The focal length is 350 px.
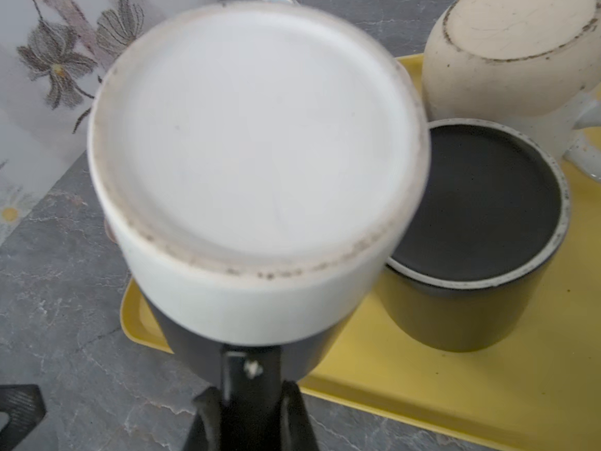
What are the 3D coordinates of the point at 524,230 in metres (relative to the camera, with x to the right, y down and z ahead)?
(0.083, 0.001, 0.146)

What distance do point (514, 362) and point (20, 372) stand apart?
0.399 meters

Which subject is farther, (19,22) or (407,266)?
(19,22)

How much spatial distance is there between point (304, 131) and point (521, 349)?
205 millimetres

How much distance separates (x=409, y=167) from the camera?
0.066 metres

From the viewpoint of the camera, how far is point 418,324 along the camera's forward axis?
196 mm

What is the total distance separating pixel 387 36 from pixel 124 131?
14.21 inches

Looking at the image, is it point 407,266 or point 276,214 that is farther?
point 407,266

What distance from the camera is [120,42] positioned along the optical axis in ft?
1.529

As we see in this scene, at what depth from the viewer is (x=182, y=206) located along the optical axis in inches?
2.34

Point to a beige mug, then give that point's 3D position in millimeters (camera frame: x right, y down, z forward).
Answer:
(521, 43), at (107, -85, 187)

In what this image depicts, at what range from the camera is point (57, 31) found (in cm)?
40.2

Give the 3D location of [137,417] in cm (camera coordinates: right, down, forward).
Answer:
(-12.5, 13.6, 25.8)

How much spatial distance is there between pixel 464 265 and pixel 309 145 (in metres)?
0.105

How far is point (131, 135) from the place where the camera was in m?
0.064

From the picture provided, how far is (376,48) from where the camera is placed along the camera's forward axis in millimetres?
75

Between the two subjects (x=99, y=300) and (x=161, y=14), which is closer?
(x=99, y=300)

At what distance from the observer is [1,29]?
0.359 meters
